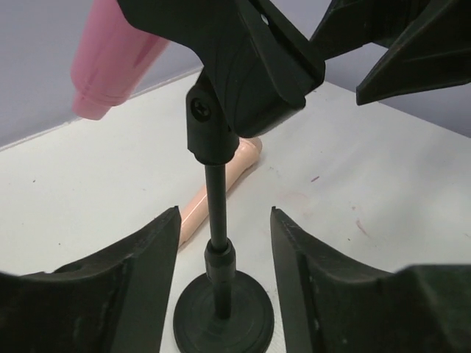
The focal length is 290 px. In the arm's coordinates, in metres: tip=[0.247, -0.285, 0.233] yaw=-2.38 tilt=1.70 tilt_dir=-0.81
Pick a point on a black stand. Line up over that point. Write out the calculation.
Black stand: pixel (224, 309)
Spot straight below the gripper: (225, 216)
Gap right in the picture ~ -0.006 m
Gap up in the picture ~ 0.030 m, after correcting for the viewing angle (in raw pixels, the point is below the landing spot)
Picture right, in the arm's axes = (cos(yaw), sin(yaw)) = (cos(-2.38), sin(-2.38)) = (-0.724, -0.690)
Picture up, in the arm's axes = (-sin(yaw), cos(yaw)) = (0.690, -0.724)
Move = gap right * picture right + gap up * picture up = -0.006 * (-0.724, -0.690) + 0.030 * (0.690, -0.724) = (0.025, -0.018) m
Goal = tip + move = (0.247, -0.285) + (0.025, -0.018) = (0.272, -0.303) m
Length of the move = sqrt(0.025**2 + (-0.018)**2) = 0.031 m
Lined up before moving (within 0.02 m)? 0.031 >= 0.02, so no
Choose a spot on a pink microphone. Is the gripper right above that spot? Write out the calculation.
Pink microphone: pixel (115, 54)
Spot straight below the gripper: (225, 216)
Gap right in the picture ~ -0.048 m
Gap up in the picture ~ 0.034 m
Picture right, in the arm's axes = (cos(yaw), sin(yaw)) = (cos(-2.38), sin(-2.38)) = (-0.724, -0.690)
Picture up, in the arm's axes = (-sin(yaw), cos(yaw)) = (0.690, -0.724)
Move = gap right * picture right + gap up * picture up = -0.048 * (-0.724, -0.690) + 0.034 * (0.690, -0.724) = (0.058, 0.009) m
Goal = tip + move = (0.247, -0.285) + (0.058, 0.009) = (0.305, -0.276) m
Length of the move = sqrt(0.058**2 + 0.009**2) = 0.059 m
Lined up (within 0.02 m)? 0.059 >= 0.02, so no
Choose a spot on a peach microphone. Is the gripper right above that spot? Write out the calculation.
Peach microphone: pixel (195, 212)
Spot straight below the gripper: (225, 216)
Gap right in the picture ~ -0.050 m
Gap up in the picture ~ 0.161 m
Picture right, in the arm's axes = (cos(yaw), sin(yaw)) = (cos(-2.38), sin(-2.38)) = (-0.724, -0.690)
Picture up, in the arm's axes = (-sin(yaw), cos(yaw)) = (0.690, -0.724)
Move = gap right * picture right + gap up * picture up = -0.050 * (-0.724, -0.690) + 0.161 * (0.690, -0.724) = (0.147, -0.082) m
Goal = tip + move = (0.247, -0.285) + (0.147, -0.082) = (0.394, -0.367) m
Length of the move = sqrt(0.147**2 + (-0.082)**2) = 0.168 m
Lined up (within 0.02 m)? 0.168 >= 0.02, so no
